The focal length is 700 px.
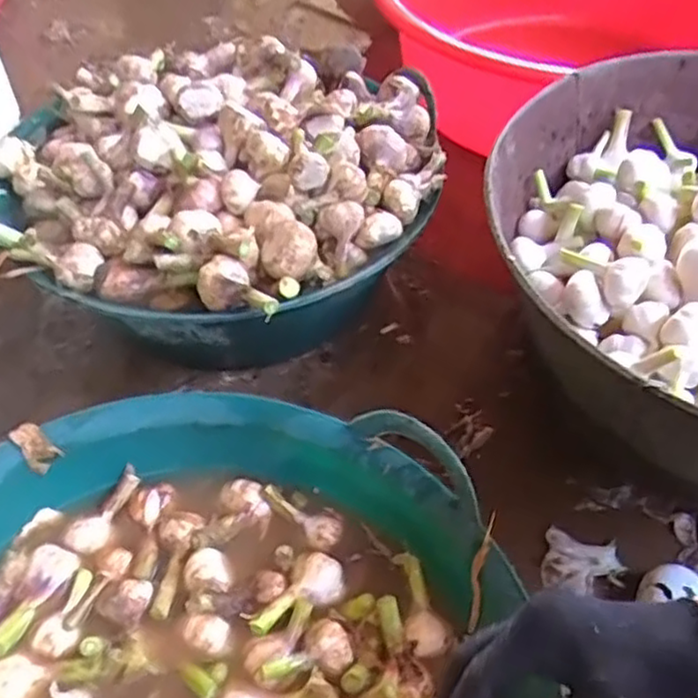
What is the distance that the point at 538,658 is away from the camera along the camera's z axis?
1.029ft

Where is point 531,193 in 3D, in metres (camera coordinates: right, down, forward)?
(0.223, -0.189, 0.855)

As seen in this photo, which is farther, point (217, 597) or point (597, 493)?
point (597, 493)

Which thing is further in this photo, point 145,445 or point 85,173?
point 85,173

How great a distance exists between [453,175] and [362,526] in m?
0.667

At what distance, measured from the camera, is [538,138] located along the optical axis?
84.4 centimetres

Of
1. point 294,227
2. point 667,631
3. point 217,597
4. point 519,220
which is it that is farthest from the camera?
point 519,220

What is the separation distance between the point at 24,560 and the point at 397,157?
0.576m

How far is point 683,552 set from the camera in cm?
69.8

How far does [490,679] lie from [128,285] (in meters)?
0.563

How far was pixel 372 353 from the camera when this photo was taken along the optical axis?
0.915 meters

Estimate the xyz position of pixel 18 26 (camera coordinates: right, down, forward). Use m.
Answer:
(-0.631, -0.616, 1.433)

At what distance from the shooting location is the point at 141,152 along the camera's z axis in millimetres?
794

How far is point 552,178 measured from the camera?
889mm

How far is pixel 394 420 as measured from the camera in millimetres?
582

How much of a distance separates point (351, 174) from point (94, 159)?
0.273m

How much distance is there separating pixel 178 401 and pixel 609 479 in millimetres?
464

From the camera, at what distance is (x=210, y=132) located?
0.826 meters

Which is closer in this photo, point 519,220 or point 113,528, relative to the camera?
point 113,528

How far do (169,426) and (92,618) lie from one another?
0.561 ft

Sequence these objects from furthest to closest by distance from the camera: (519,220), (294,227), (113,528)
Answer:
(519,220) → (294,227) → (113,528)

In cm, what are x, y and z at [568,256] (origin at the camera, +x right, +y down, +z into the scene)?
(22.8, -9.6, 72.2)

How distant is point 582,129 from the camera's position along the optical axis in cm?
88.6
